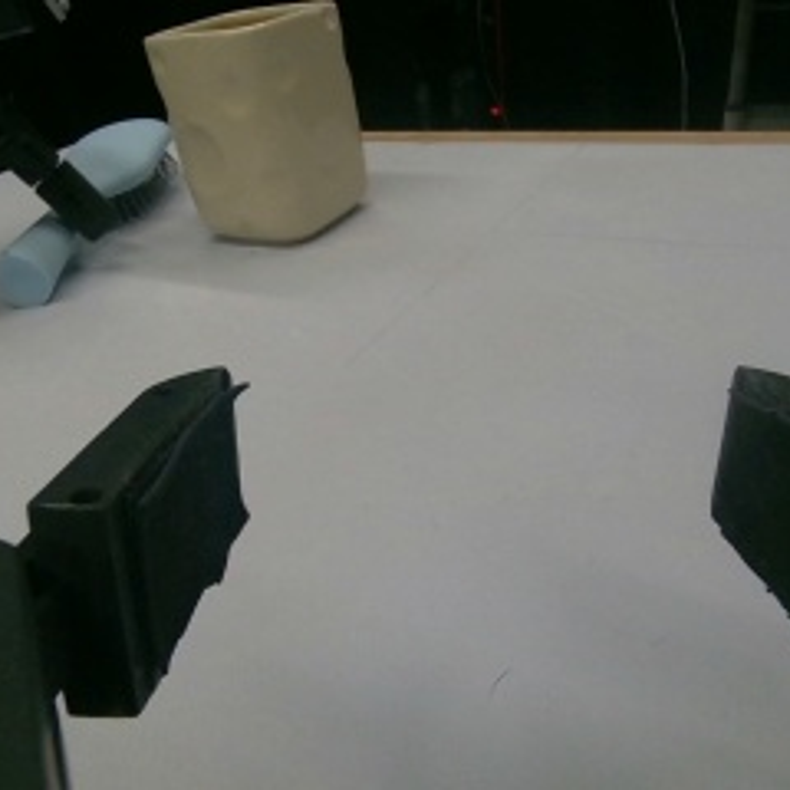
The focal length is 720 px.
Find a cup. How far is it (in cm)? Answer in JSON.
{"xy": [248, 70], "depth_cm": 33.1}
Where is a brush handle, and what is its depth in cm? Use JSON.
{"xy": [31, 264], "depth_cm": 35.9}
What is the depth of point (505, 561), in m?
0.182
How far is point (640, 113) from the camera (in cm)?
164.1
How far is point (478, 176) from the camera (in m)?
0.444
